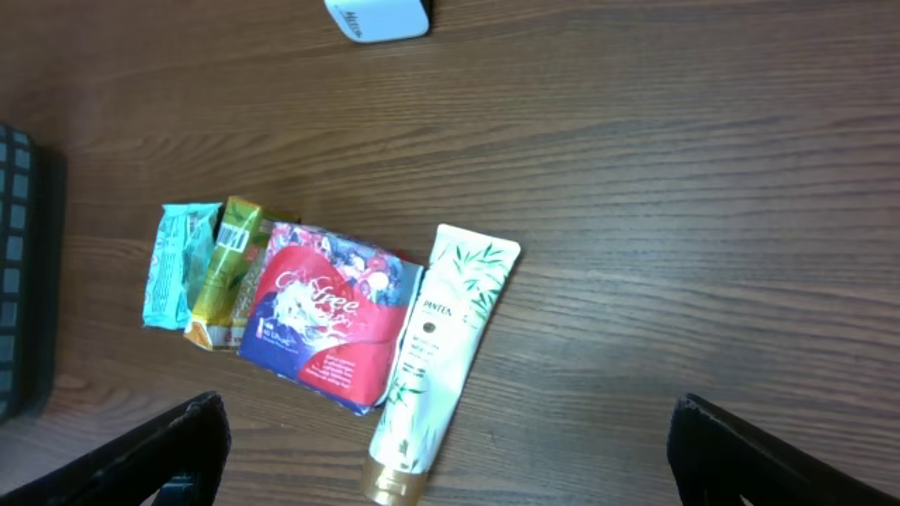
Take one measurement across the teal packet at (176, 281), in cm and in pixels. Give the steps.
Actual size ≈ 12.7 cm
Opposite edges: (166, 328), (193, 204)
Size in the image = √((193 − 166)² + (328 − 204)²) = 127 px
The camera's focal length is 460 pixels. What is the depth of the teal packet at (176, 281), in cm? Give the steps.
Distance from the camera = focal length × actual size / size in the image = 460 × 12.7 / 127 = 46.0 cm
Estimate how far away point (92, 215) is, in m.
0.55
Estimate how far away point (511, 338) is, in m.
0.36
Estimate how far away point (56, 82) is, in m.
0.62
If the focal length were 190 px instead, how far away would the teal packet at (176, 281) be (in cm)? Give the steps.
Distance from the camera = focal length × actual size / size in the image = 190 × 12.7 / 127 = 19.0 cm
